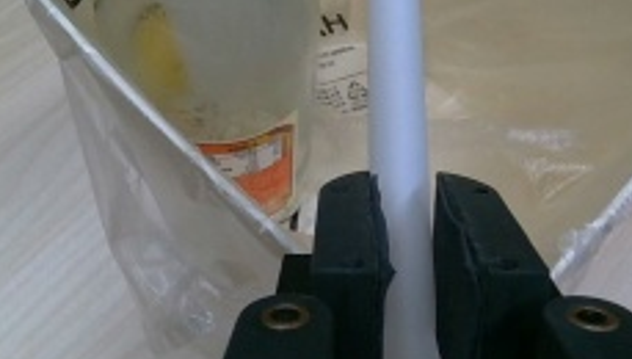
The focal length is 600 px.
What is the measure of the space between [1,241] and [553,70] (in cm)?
24.5

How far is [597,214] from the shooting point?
13.1 cm

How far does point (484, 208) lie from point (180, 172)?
7.1 centimetres

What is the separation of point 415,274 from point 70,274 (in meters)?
0.206

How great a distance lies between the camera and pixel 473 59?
269 millimetres

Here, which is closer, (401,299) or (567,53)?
(401,299)

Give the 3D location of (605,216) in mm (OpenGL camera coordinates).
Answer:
(64, -8, -128)

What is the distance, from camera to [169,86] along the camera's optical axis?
0.174m

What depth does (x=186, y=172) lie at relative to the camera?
0.133m

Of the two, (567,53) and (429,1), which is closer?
(567,53)

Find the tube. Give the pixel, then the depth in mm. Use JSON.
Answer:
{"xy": [396, 73], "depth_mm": 126}

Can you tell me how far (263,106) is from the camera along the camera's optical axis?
0.589ft

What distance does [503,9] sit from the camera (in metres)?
0.241

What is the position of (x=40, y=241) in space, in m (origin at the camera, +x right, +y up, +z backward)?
(-0.121, -0.028, -0.271)

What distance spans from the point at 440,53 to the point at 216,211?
184 millimetres

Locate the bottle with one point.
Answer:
(211, 17)

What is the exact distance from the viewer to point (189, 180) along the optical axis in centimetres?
13.4

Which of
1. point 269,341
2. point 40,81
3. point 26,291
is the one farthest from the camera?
point 40,81

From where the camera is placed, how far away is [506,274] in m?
0.076
